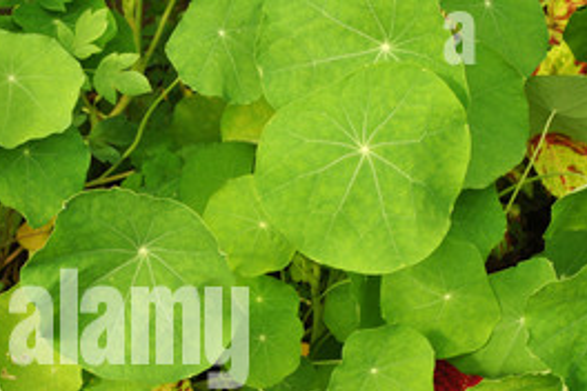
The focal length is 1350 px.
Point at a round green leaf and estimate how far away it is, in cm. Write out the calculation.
Location: (134, 287)
Edges: (58, 218), (214, 361)
Apparent span = √((214 − 58)² + (361 − 218)²) = 212 px
True span ≈ 8.0 cm
Depth = focal length × true span / apparent span = 1350 × 8.0 / 212 = 50.9 cm
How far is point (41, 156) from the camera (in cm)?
55.1
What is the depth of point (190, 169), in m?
0.563
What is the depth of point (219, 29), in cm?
54.1
